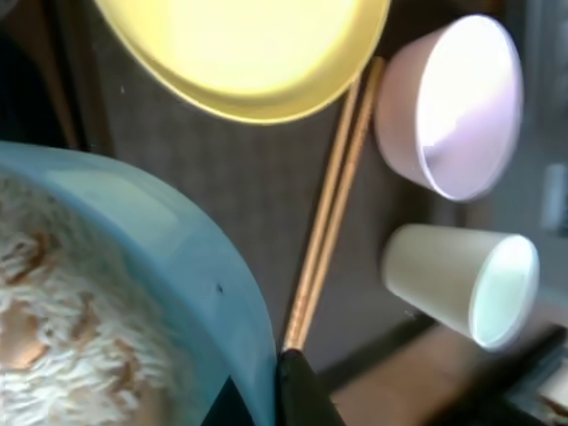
The camera sees pixel (x=500, y=121) at a depth of 33 centimetres.
The distance from pixel (x=127, y=395) to pixel (x=517, y=340) is 52 centimetres.
The z-distance from the camera to pixel (x=127, y=395) is 11 centimetres.
